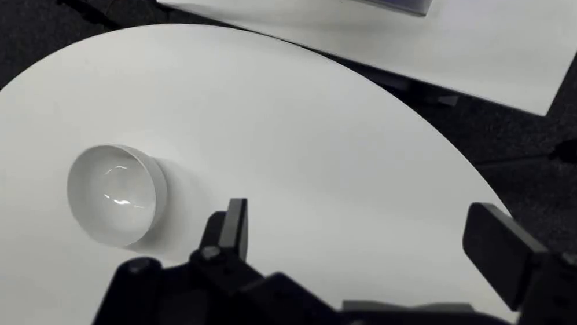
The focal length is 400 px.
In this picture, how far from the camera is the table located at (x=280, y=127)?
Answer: Roughly 57.0 centimeters.
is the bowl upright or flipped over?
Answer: it's upright, with its open side facing up.
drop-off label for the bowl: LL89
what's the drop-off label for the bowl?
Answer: the drop-off label for the bowl is LL89.
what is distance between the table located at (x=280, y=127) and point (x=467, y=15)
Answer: Roughly 27.2 centimeters.
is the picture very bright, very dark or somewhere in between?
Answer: in between, with some glare
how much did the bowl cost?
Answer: i can't tell what it cost from a photo.
